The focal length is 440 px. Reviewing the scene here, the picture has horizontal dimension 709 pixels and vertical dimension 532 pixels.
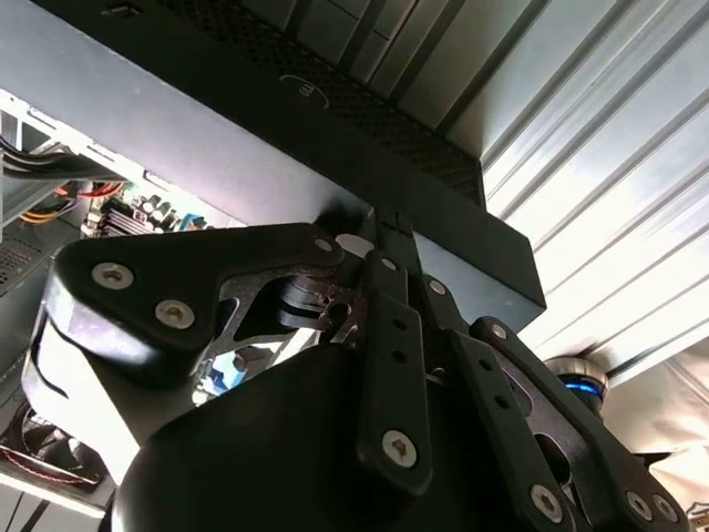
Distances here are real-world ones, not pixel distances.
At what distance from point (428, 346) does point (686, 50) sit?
0.261 m

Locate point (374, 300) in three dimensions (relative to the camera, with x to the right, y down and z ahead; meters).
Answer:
(0.005, 0.008, 0.094)

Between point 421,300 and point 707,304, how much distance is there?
13.84 inches

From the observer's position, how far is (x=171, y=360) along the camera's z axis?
0.070 m

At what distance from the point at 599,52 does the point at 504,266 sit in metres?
0.175

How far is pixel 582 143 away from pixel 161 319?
297 mm

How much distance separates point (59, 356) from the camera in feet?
0.243

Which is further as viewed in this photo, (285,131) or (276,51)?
(276,51)

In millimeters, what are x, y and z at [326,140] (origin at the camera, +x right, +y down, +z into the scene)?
(-10, -45, 160)

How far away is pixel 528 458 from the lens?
7.1 cm

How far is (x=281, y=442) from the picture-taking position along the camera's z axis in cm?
6.5

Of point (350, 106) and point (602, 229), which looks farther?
point (602, 229)

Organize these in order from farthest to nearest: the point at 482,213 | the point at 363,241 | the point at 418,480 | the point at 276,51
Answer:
the point at 276,51 → the point at 482,213 → the point at 363,241 → the point at 418,480

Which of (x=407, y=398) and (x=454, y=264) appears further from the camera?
(x=454, y=264)

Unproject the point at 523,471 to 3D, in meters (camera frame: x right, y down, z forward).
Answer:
(0.027, 0.032, 0.068)

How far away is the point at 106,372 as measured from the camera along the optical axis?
0.071 meters

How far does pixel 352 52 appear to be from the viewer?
27.7cm

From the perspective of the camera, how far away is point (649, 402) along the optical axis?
59.8cm

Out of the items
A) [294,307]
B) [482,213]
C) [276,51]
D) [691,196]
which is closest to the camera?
[294,307]

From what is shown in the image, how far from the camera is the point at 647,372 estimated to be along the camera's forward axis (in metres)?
0.588

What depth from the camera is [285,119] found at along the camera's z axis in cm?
15.5

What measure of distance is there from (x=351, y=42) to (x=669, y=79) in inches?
7.49

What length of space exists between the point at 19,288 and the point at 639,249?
0.490 metres
